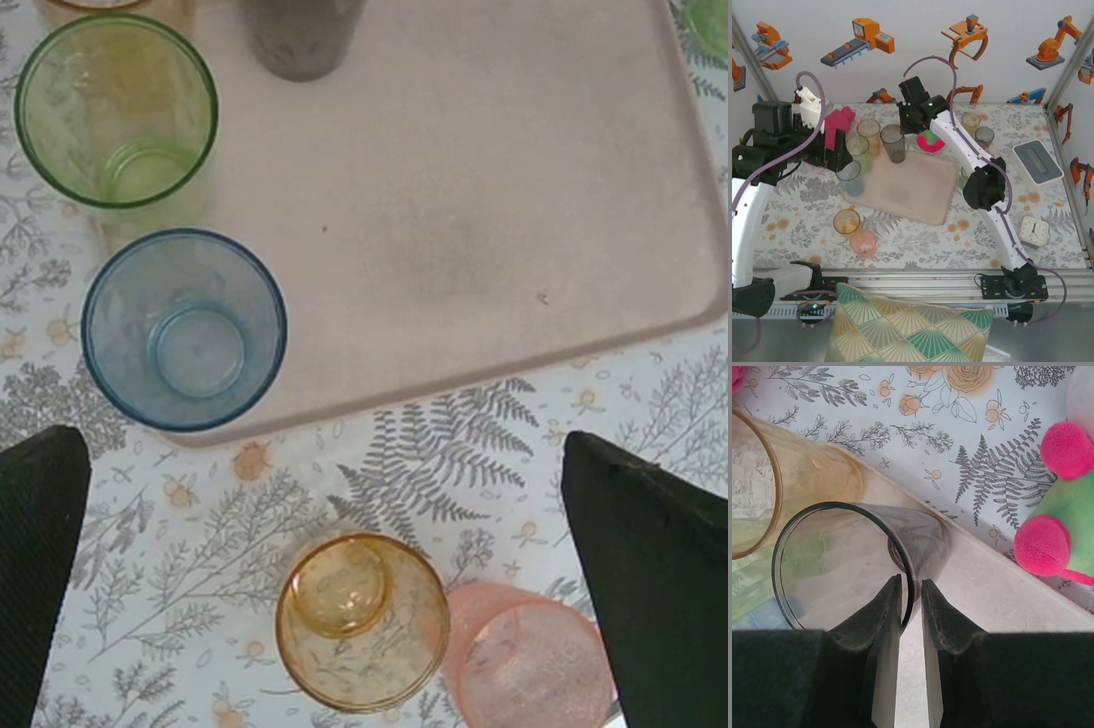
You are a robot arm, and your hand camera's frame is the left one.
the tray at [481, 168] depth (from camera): 480 millimetres
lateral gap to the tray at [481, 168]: Right 98 millimetres
